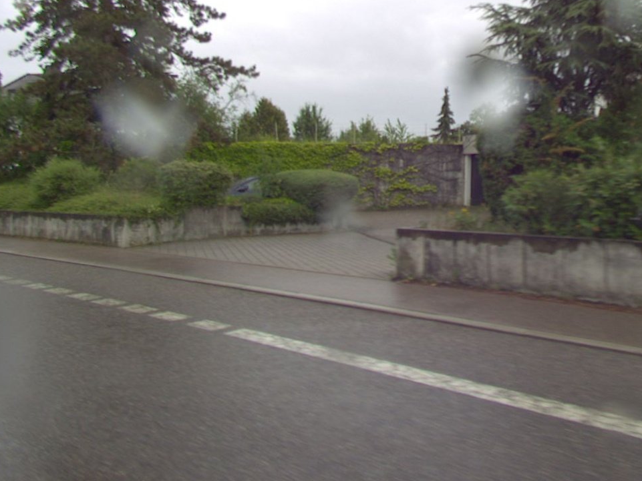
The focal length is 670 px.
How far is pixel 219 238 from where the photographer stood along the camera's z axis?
51.7 ft

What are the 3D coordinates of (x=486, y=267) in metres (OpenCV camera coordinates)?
(1.97, 0.31, 7.80)

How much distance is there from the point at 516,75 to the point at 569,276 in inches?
396

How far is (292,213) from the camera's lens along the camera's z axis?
17.2 metres

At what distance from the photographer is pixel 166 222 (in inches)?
583

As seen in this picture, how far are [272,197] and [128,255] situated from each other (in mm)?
6747

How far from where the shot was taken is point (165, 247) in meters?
14.3

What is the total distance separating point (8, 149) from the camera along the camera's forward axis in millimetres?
21946

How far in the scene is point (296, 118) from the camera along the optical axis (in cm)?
6015

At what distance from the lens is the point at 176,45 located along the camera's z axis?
68.8 ft

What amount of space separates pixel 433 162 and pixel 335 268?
691 inches

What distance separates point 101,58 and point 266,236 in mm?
6966

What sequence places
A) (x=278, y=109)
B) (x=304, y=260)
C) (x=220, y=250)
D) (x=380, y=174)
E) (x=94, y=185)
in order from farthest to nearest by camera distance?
(x=278, y=109) → (x=380, y=174) → (x=94, y=185) → (x=220, y=250) → (x=304, y=260)

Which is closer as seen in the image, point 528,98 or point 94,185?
point 528,98

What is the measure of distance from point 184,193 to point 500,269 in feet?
29.6

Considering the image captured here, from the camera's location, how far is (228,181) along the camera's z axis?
15869 mm

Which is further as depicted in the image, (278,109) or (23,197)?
(278,109)

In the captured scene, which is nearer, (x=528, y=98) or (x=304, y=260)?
(x=304, y=260)

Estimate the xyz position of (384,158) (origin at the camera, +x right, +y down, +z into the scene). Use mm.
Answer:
(2544, -3159, 26258)

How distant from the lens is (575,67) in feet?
45.8

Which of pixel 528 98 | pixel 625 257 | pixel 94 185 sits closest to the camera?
pixel 625 257

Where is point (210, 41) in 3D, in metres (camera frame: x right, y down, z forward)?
(-3.42, -6.04, 20.93)

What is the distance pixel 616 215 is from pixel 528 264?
3.77ft
